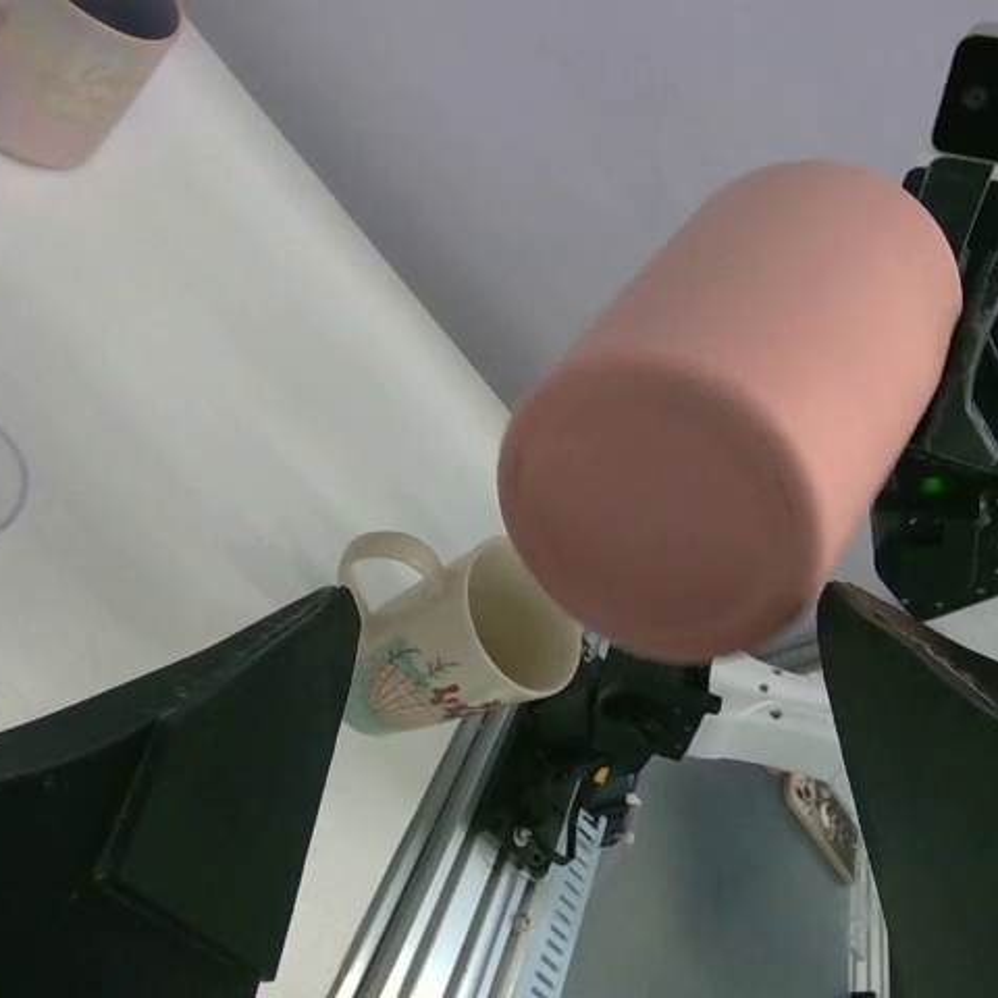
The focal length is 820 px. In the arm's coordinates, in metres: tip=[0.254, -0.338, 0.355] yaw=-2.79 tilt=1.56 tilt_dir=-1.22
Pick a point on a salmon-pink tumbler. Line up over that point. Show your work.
Salmon-pink tumbler: at (695, 466)
Where the gripper would land: (583, 604)
Error right in the image ≈ -0.013 m (measured parallel to the ground, though from here the point appears right of the landing spot)
Error up in the image ≈ 0.004 m
Image right, in the arm's axes = (cos(yaw), sin(yaw)) = (cos(-2.79), sin(-2.79)) = (-0.939, -0.344)
Image up, in the arm's axes = (-sin(yaw), cos(yaw)) = (0.344, -0.939)
Move = error right × image right + error up × image up = -0.013 × (-0.939, -0.344) + 0.004 × (0.344, -0.939) = (0.014, 0.001) m
Goal = tip + move = (0.254, -0.338) + (0.014, 0.001) = (0.268, -0.337) m
Length of the move = √(0.014² + 0.001²) = 0.014 m
Lined up before the move (within 0.02 m)? 0.014 < 0.02, so yes
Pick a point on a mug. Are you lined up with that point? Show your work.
Mug: at (473, 639)
Where the gripper would land: (583, 604)
Error right in the image ≈ 0.134 m (measured parallel to the ground, though from here the point appears left of the landing spot)
Error up in the image ≈ 0.130 m (measured parallel to the ground, though from here the point appears below the landing spot)
Image right, in the arm's axes = (cos(yaw), sin(yaw)) = (cos(-2.79), sin(-2.79)) = (-0.939, -0.344)
Image up, in the arm's axes = (-sin(yaw), cos(yaw)) = (0.344, -0.939)
Move = error right × image right + error up × image up = 0.134 × (-0.939, -0.344) + 0.130 × (0.344, -0.939) = (-0.081, -0.168) m
Goal = tip + move = (0.254, -0.338) + (-0.081, -0.168) = (0.173, -0.506) m
Length of the move = √((-0.081)² + (-0.168)²) = 0.187 m
Lined up (within 0.02 m)? 0.187 ≥ 0.02, so no
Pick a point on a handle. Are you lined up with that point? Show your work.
Handle: at (385, 545)
Where the gripper would land: (583, 604)
Error right in the image ≈ 0.085 m (measured parallel to the ground, though from here the point appears left of the landing spot)
Error up in the image ≈ 0.172 m
Image right, in the arm's axes = (cos(yaw), sin(yaw)) = (cos(-2.79), sin(-2.79)) = (-0.939, -0.344)
Image up, in the arm's axes = (-sin(yaw), cos(yaw)) = (0.344, -0.939)
Move = error right × image right + error up × image up = 0.085 × (-0.939, -0.344) + 0.172 × (0.344, -0.939) = (-0.021, -0.191) m
Goal = tip + move = (0.254, -0.338) + (-0.021, -0.191) = (0.233, -0.529) m
Length of the move = √((-0.021)² + (-0.191)²) = 0.192 m
Lined up (within 0.02 m)? 0.192 ≥ 0.02, so no
